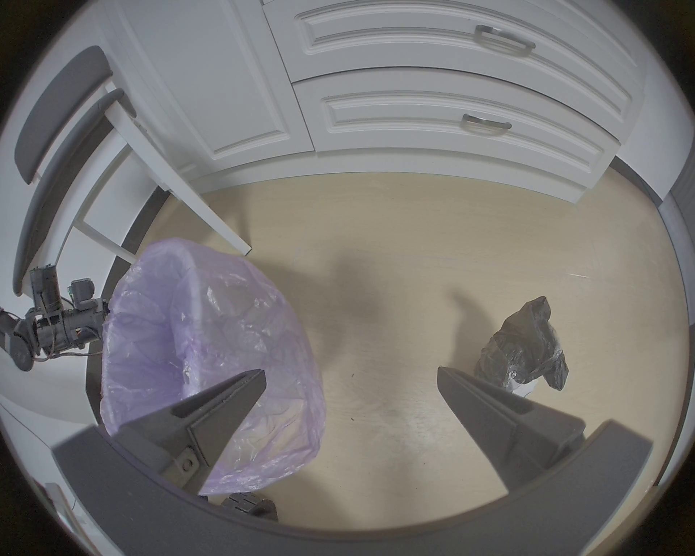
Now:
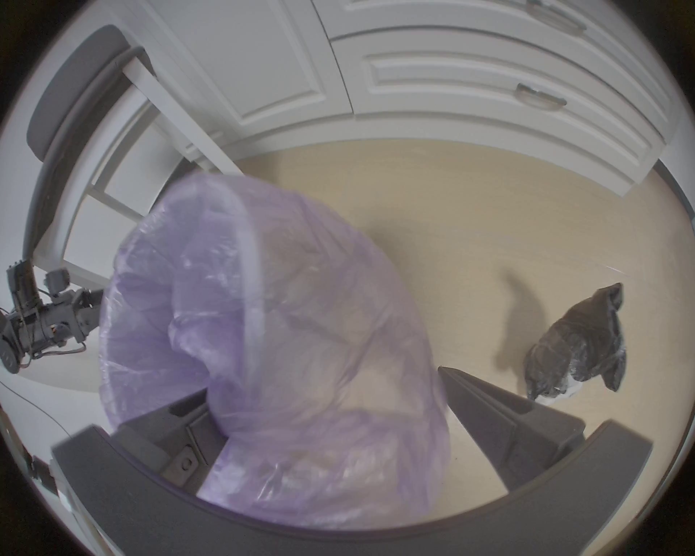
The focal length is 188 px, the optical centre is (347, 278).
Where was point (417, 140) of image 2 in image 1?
[373, 174]
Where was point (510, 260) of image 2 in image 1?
[456, 280]
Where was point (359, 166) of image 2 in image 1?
[320, 201]
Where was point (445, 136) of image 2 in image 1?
[398, 168]
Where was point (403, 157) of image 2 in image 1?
[359, 191]
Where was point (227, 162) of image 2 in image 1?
[198, 202]
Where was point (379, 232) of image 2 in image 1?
[338, 263]
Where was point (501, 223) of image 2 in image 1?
[448, 246]
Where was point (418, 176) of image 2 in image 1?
[373, 208]
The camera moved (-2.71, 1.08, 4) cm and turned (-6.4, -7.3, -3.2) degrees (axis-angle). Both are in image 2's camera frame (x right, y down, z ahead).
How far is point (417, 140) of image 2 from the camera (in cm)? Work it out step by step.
Match in image 1: (373, 174)
Lens distortion: too large to triangulate
Depth ≈ 38.3 cm
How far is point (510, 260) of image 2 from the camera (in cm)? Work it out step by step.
Match in image 1: (456, 280)
Lens distortion: too large to triangulate
Depth ≈ 25.0 cm
